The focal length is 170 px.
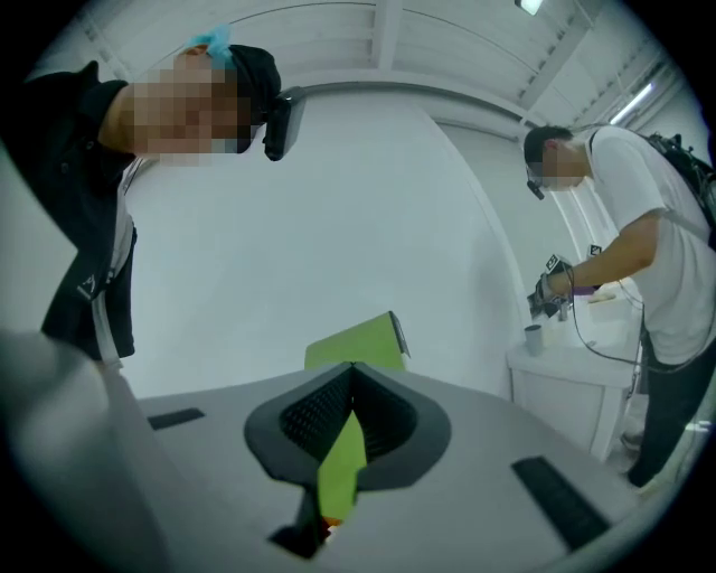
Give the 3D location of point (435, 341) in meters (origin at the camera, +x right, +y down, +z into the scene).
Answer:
(0.290, 0.227, 0.570)

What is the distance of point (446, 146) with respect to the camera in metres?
0.79

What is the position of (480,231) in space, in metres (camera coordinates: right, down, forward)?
(0.578, -0.230, 0.674)

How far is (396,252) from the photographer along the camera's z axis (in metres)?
0.63

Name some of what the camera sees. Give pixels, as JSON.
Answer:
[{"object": "book", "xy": [355, 339]}]

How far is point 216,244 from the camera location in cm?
60.9

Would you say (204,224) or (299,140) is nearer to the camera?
(204,224)

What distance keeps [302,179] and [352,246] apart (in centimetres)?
41.0

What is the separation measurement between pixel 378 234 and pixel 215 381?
0.87 metres

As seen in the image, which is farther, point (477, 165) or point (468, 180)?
point (477, 165)

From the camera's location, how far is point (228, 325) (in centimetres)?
54.0

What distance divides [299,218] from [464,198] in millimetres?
785

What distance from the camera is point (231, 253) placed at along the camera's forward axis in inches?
23.71

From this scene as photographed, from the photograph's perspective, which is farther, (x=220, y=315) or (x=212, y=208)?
(x=212, y=208)

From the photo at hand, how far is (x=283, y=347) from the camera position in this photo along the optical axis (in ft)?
1.76

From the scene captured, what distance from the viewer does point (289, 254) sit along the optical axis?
0.61 meters

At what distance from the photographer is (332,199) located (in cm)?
66.8

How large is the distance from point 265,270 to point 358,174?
0.58 meters
